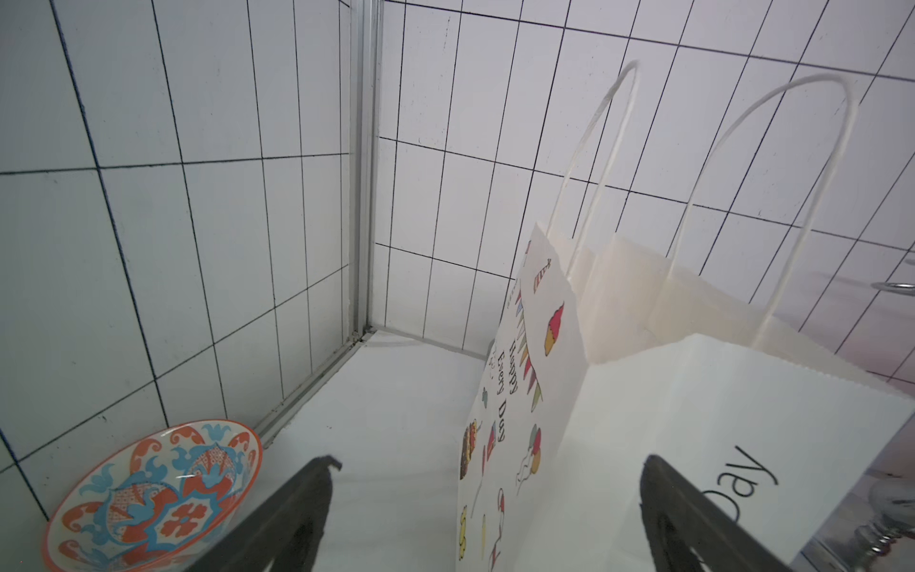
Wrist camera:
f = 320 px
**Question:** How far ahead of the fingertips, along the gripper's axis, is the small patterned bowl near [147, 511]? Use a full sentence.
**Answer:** The fingertips would draw level with the small patterned bowl near [147, 511] after a forward move of 8.4 centimeters.

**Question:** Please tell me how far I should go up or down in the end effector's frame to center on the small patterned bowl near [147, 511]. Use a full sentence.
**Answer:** For the arm to point straight at the small patterned bowl near [147, 511], its up/down shift in gripper coordinates is 16.5 centimeters down.

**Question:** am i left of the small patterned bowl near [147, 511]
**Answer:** Nope

